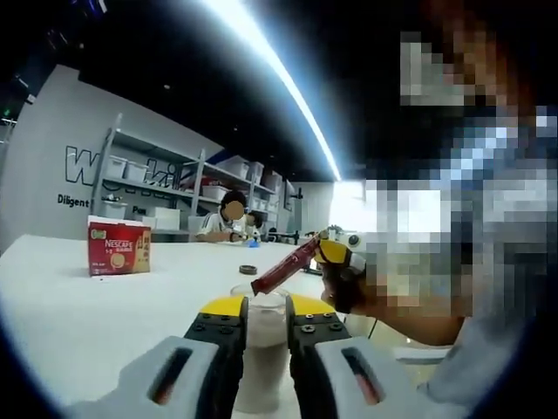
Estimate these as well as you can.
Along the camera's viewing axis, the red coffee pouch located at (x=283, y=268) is 0.19 metres out.
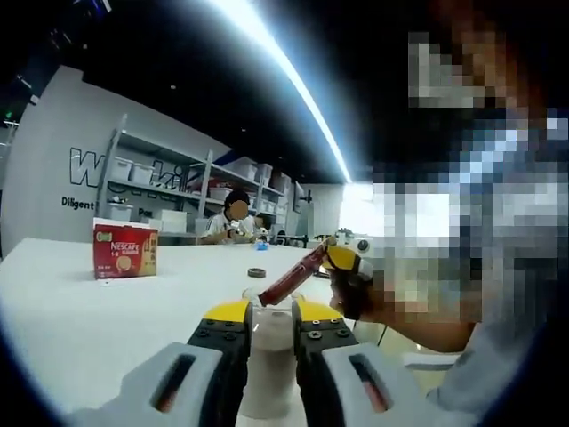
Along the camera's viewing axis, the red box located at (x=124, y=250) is 0.45 metres out.
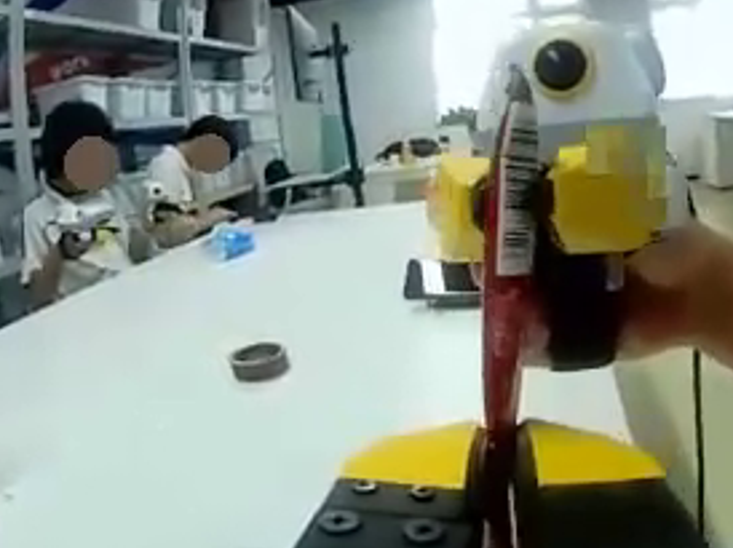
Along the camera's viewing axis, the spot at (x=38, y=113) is 2.73 metres out.
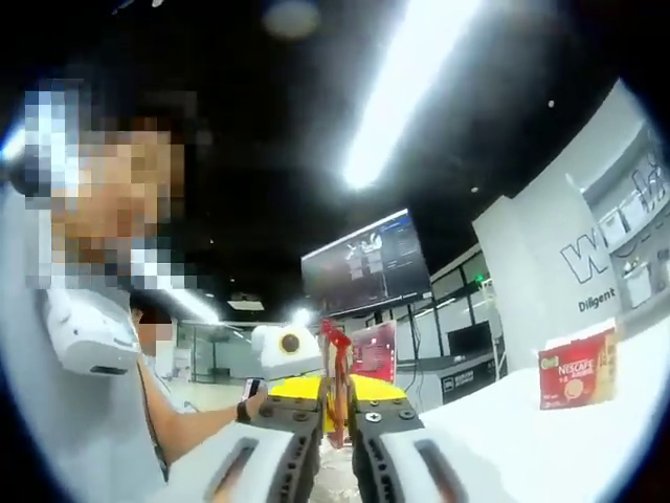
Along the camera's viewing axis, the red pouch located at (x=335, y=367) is 0.10 metres out.
